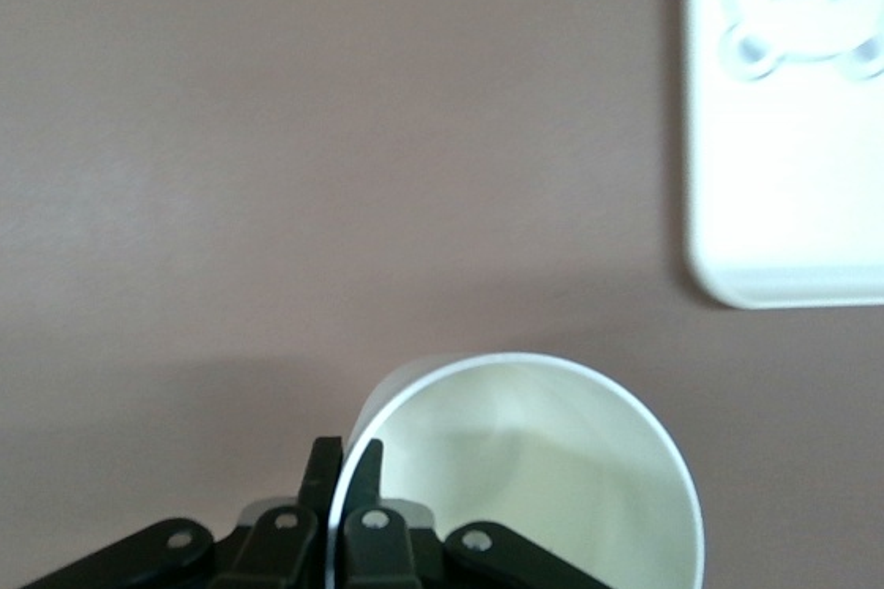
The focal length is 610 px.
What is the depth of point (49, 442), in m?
0.297
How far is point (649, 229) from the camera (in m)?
0.312
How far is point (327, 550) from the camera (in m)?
0.126
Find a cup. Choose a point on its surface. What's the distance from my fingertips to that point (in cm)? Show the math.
Where the fingertips would meet: at (345, 495), depth ≈ 16.4 cm
Cup: at (521, 439), depth ≈ 19.4 cm
Forward = object depth − fingertip depth = 19.4 − 16.4 = 3.0 cm
Right of the fingertips ≈ 5.4 cm
Down from the fingertips ≈ -0.7 cm
Total distance = √(forward² + right² + down²) = √(3.0² + 5.4² + (-0.7)²) = 6.2 cm
